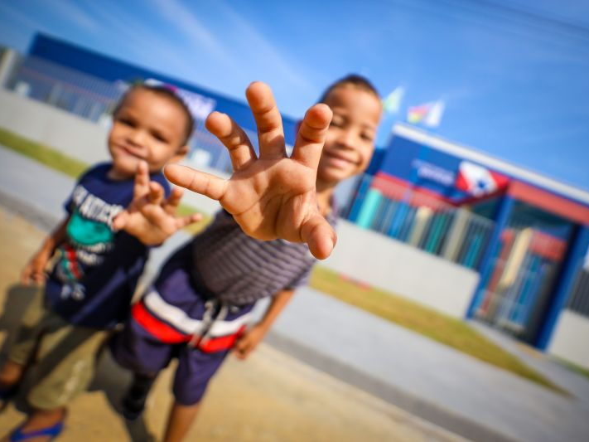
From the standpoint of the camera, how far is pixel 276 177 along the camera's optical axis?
0.62 meters

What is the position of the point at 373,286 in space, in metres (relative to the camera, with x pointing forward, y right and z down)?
(7.71, 1.95, 1.62)

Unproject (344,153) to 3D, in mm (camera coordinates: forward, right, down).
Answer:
(1005, 161, -216)

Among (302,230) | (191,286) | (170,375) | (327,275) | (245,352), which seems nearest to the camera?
(302,230)

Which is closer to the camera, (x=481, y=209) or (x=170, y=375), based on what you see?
(x=170, y=375)

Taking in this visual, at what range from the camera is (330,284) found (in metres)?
5.71

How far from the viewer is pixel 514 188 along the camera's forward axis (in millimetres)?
8393

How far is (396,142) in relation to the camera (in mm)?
11962

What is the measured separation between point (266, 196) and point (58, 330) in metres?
1.03

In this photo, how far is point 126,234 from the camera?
3.75 feet

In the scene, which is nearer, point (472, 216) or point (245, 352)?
point (245, 352)

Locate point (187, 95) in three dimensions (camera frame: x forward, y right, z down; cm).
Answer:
(129, -43, -51)

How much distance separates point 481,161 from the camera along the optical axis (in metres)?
11.5

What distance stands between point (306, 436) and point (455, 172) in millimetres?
11948

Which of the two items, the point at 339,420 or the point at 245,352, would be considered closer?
the point at 245,352

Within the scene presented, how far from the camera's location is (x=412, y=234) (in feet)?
29.1

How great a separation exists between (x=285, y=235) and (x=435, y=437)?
6.83 ft

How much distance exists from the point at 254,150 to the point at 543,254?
1148 cm

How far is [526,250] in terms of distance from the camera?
30.6ft

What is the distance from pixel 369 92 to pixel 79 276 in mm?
1222

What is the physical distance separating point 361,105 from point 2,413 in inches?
63.3

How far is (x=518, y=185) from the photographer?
8.45 meters

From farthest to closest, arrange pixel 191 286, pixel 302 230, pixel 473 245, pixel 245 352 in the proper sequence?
pixel 473 245
pixel 245 352
pixel 191 286
pixel 302 230
